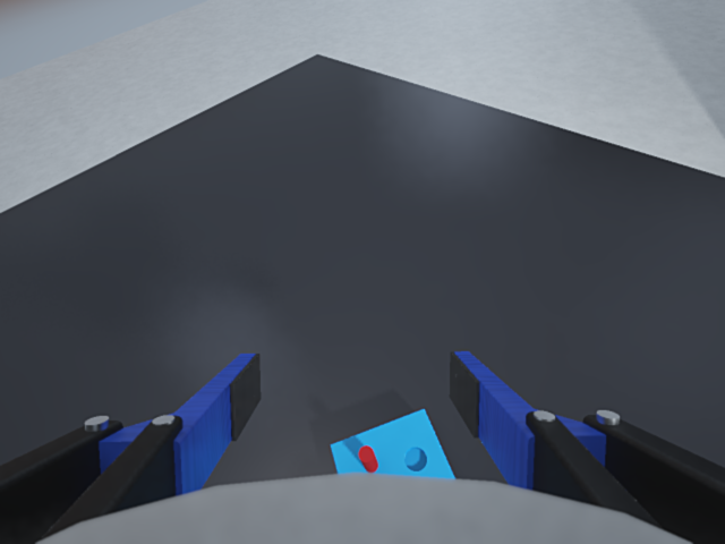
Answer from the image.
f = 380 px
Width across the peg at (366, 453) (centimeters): 1 cm
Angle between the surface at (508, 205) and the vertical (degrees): 90 deg
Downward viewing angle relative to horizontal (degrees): 50 deg
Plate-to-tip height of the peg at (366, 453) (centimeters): 3 cm
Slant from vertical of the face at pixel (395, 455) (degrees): 90 deg
